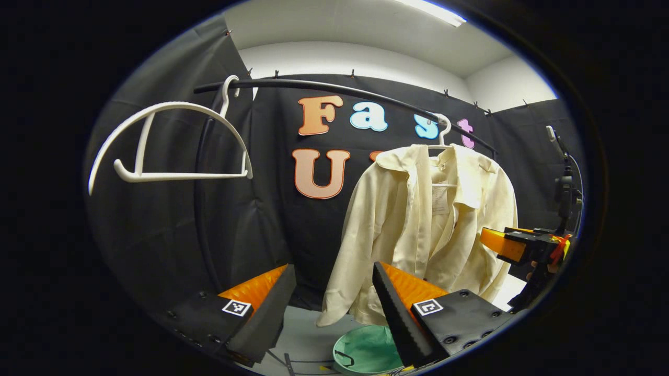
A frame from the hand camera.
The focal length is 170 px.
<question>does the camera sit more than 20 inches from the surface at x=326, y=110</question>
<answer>Yep.</answer>
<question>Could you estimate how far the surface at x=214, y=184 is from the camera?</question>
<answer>25.1 inches.</answer>
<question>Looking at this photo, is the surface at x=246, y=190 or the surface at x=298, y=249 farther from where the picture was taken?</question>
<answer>The surface at x=298, y=249.</answer>
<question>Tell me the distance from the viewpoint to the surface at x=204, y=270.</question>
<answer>19.1 inches.</answer>
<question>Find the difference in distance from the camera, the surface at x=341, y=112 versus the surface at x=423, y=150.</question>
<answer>25.1 inches.</answer>
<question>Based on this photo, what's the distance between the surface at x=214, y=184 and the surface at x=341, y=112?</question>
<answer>34.6 inches.</answer>
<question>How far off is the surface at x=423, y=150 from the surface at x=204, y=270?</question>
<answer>37.0 inches.</answer>
